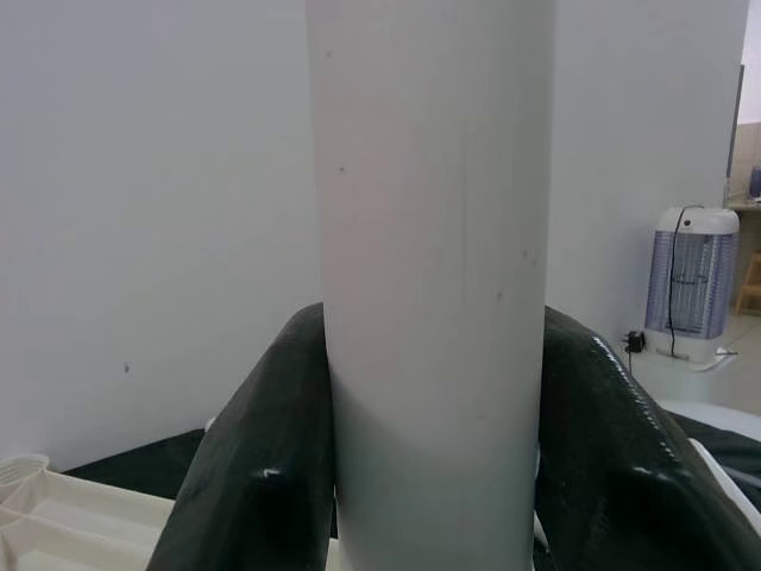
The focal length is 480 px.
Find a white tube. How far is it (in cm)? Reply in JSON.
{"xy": [432, 88], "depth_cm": 5.8}
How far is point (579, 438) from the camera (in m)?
0.06
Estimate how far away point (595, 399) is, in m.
0.06
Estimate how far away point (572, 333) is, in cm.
7.4
